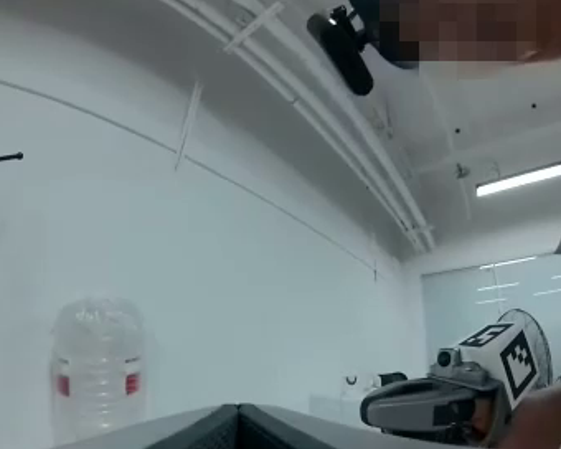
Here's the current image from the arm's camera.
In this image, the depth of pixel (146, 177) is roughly 106.9 cm.
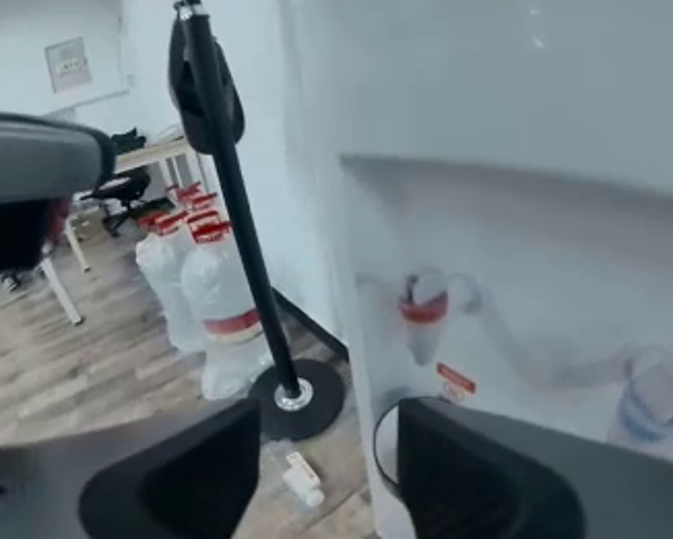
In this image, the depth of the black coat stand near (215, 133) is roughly 52.0 cm.
